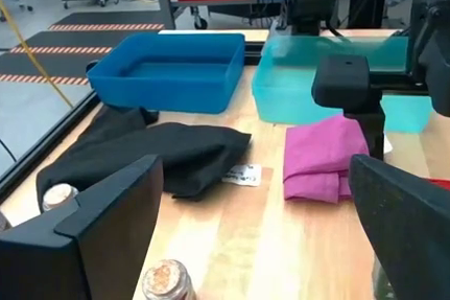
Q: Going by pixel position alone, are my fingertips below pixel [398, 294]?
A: no
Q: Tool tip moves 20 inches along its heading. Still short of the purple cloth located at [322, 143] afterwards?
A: no
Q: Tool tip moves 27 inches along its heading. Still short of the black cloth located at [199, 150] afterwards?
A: no
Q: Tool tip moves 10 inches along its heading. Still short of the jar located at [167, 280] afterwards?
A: no
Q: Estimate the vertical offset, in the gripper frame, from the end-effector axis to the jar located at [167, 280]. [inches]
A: 6.6 inches down
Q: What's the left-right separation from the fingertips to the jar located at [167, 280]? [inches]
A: 2.2 inches to the left
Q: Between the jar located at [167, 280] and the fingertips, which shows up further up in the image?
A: the fingertips
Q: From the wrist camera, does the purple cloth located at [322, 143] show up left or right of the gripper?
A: right
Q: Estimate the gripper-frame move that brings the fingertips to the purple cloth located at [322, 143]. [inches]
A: 4.5 inches to the right, 4.8 inches down, 11.3 inches forward
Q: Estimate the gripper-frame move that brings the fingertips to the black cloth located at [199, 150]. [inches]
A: 1.5 inches to the left, 5.0 inches down, 11.1 inches forward
